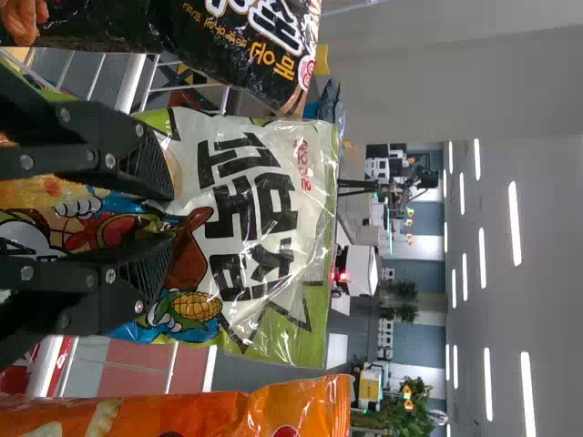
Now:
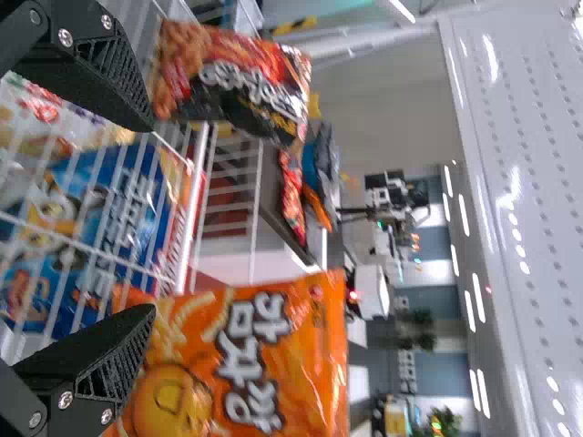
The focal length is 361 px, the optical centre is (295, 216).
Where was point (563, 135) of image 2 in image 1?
out of view
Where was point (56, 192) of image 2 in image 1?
out of view
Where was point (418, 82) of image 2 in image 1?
[446, 41]
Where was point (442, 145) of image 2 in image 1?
[460, 118]
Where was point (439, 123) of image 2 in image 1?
[462, 92]
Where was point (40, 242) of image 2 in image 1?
out of view
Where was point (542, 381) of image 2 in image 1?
out of view
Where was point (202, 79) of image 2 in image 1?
out of view
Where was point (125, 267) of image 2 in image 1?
out of view
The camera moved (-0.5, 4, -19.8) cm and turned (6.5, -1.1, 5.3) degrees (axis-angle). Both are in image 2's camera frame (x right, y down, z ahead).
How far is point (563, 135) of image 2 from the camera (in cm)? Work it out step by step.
Match in image 1: out of view, so can't triangulate
Estimated depth ≈ 36.0 cm
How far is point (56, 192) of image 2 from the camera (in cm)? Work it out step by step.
Match in image 1: out of view, so can't triangulate
Estimated depth ≈ 42.6 cm
